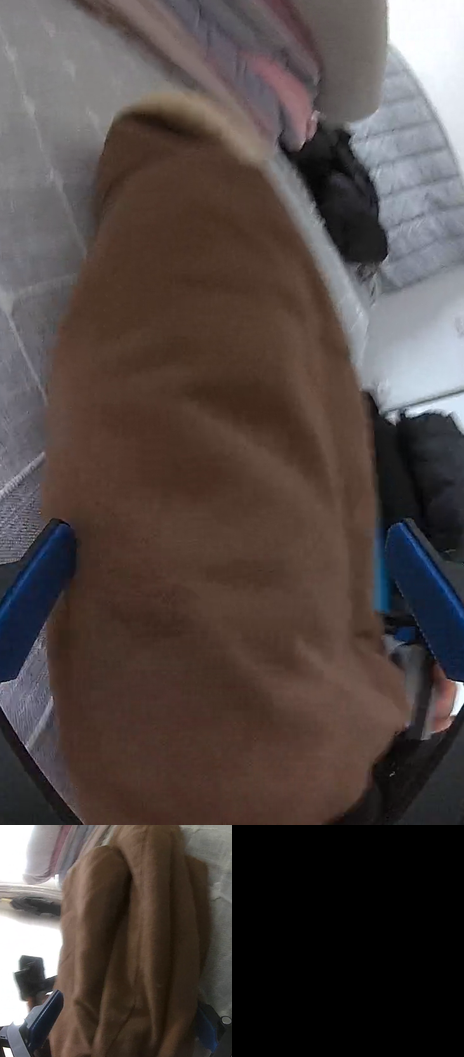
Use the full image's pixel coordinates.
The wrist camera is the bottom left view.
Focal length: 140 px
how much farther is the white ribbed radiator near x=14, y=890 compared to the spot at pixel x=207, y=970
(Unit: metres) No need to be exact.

2.0 m

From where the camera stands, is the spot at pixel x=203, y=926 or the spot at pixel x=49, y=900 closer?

the spot at pixel x=203, y=926

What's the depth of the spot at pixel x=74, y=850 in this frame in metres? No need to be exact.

0.7 m

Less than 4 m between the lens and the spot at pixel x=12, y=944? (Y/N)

Y

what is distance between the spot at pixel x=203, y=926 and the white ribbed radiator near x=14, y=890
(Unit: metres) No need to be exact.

2.9 m

